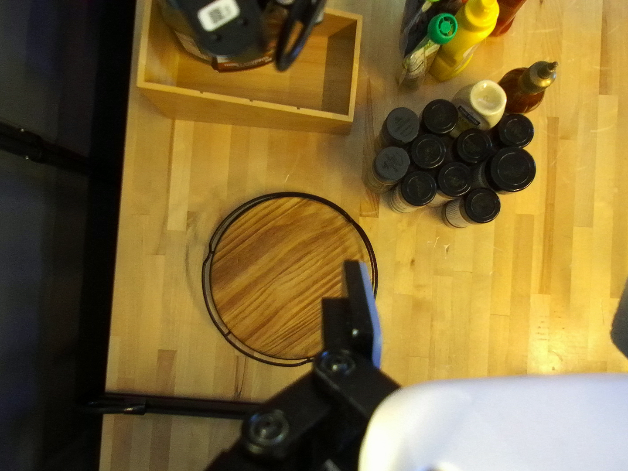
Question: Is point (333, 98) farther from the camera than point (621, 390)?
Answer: yep

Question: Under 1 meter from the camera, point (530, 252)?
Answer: yep

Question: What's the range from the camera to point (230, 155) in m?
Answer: 0.679

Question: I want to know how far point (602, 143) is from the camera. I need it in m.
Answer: 0.678

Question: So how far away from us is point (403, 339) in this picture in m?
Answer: 0.666

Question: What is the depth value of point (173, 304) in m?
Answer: 0.668

